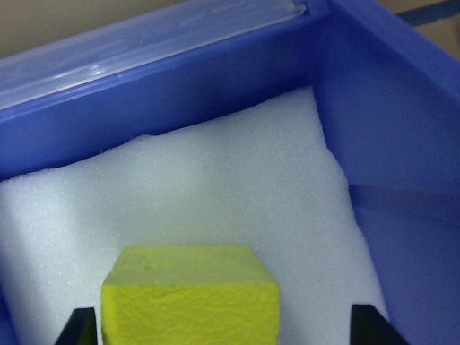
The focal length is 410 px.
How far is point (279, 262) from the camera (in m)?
0.196
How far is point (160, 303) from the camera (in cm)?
13.4
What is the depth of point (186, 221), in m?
0.197
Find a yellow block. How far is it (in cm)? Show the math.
Pixel: (189, 310)
Opposite edges: (101, 313), (279, 313)
Apparent size = 279 − 101 = 178 px
Real size ≈ 5.7 cm
Depth = focal length × real size / apparent size = 410 × 5.7 / 178 = 13.1 cm
